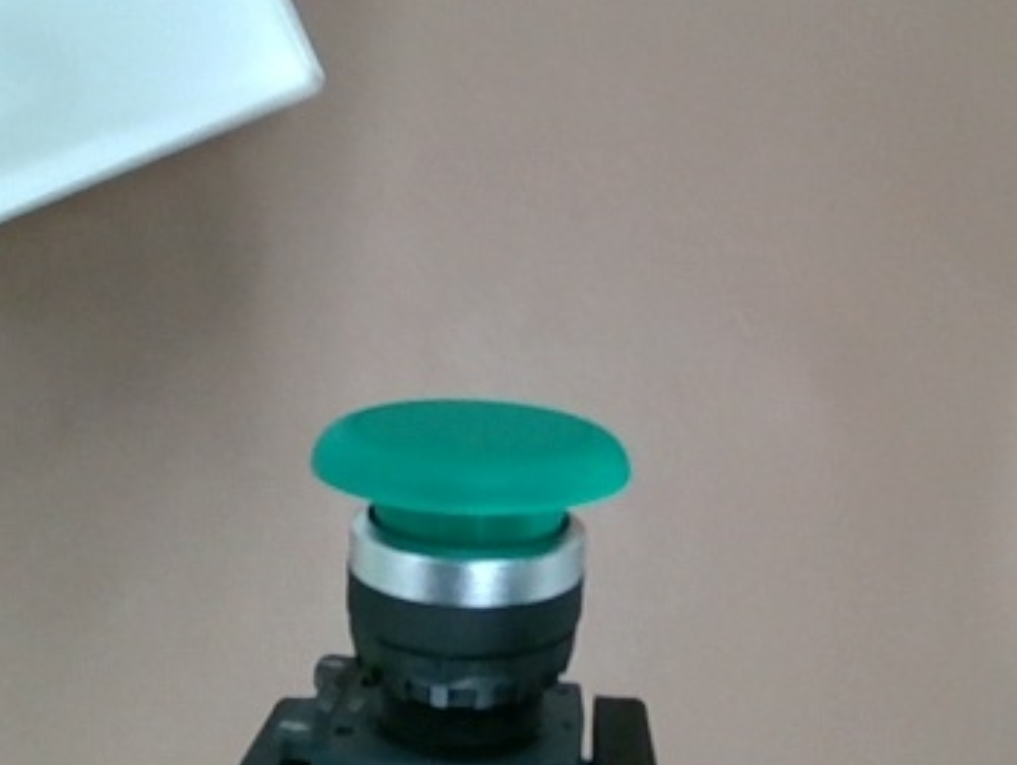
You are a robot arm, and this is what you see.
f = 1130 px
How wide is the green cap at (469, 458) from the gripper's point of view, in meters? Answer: 0.036
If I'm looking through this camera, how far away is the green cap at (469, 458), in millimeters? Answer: 130
